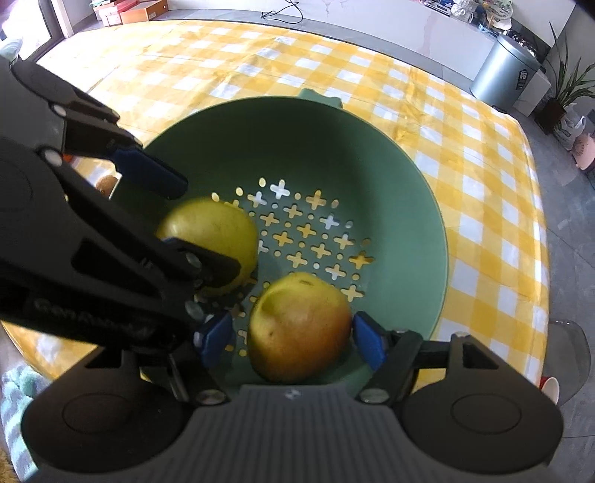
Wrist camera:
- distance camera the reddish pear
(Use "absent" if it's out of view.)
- ~4.8 in
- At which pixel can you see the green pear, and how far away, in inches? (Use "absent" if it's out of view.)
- <208, 230>, 6.2 in
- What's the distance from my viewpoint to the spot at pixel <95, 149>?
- ~4.1 in
